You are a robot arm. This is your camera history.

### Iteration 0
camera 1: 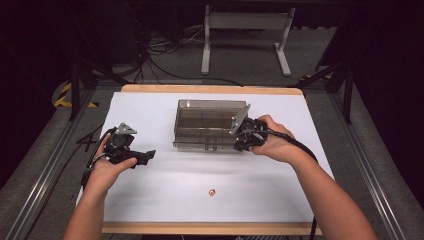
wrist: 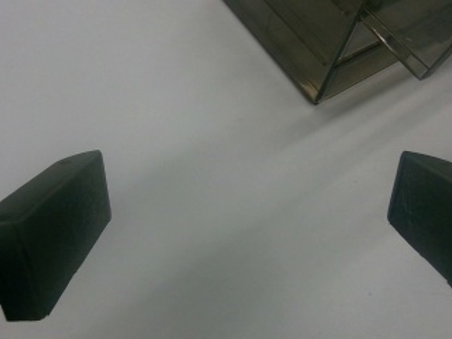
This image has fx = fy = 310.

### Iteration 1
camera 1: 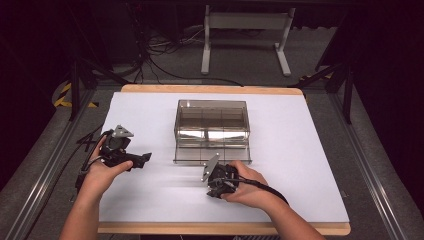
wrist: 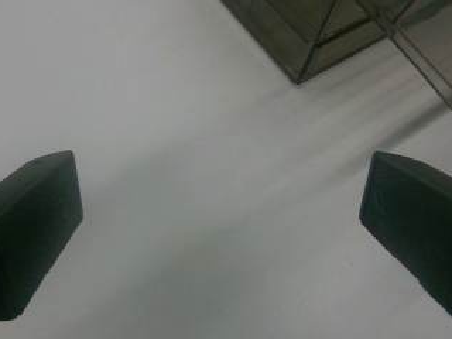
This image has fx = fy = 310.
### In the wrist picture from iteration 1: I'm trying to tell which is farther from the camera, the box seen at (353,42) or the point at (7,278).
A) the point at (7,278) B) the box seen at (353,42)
B)

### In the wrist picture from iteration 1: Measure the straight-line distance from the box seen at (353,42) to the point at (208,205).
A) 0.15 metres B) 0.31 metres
A)

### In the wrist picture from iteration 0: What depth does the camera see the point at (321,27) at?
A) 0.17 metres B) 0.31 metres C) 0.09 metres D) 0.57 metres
A)

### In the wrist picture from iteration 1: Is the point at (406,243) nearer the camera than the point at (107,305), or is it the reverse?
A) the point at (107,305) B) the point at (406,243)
B)

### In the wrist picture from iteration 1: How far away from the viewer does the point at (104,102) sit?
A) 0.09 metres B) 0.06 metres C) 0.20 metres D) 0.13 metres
C)

